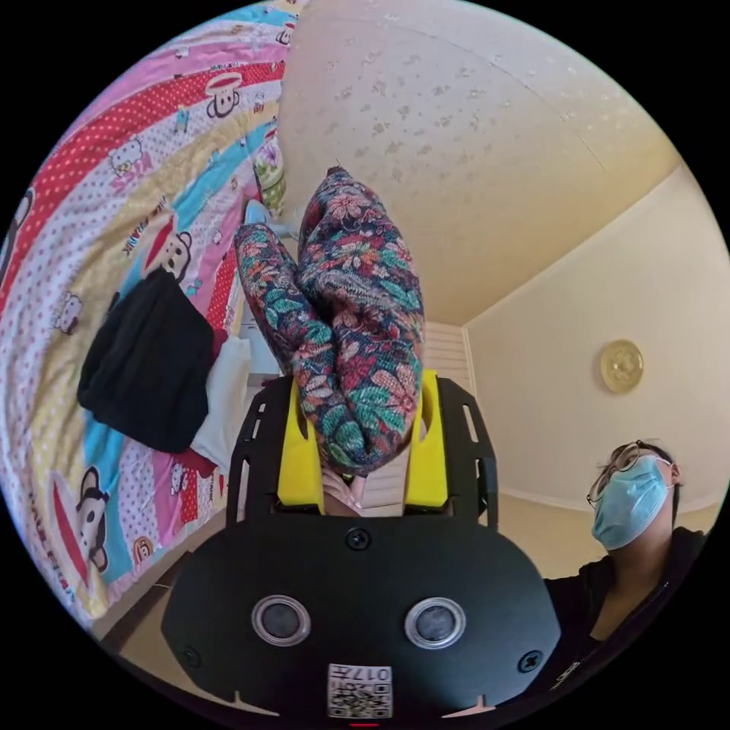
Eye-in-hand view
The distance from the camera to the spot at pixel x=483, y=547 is 42 mm.
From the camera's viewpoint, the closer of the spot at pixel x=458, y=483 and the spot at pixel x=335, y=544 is the spot at pixel x=335, y=544.
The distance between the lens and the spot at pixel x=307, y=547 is 43 mm.
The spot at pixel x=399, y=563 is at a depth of 41 mm.
